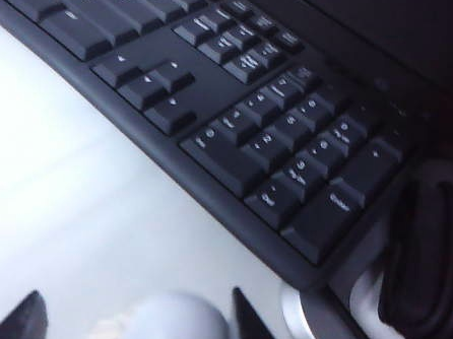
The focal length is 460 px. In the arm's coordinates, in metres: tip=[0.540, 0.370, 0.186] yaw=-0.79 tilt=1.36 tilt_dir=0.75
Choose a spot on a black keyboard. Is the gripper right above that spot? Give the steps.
Black keyboard: pixel (158, 67)
Going straight down, the gripper lands at: (133, 323)
Error right in the picture: about 0.003 m
Error up in the picture: about 0.145 m
Picture right, in the arm's axes = (cos(yaw), sin(yaw)) = (cos(-0.79), sin(-0.79)) = (0.704, -0.710)
Picture up, in the arm's axes = (-sin(yaw), cos(yaw)) = (0.710, 0.704)
Move = error right * picture right + error up * picture up = 0.003 * (0.704, -0.710) + 0.145 * (0.710, 0.704) = (0.105, 0.100) m
Goal = tip + move = (0.540, 0.370) + (0.105, 0.100) = (0.645, 0.470) m
Length of the move = sqrt(0.105^2 + 0.100^2) = 0.145 m
Lined up (within 0.02 m)? 0.145 >= 0.02, so no
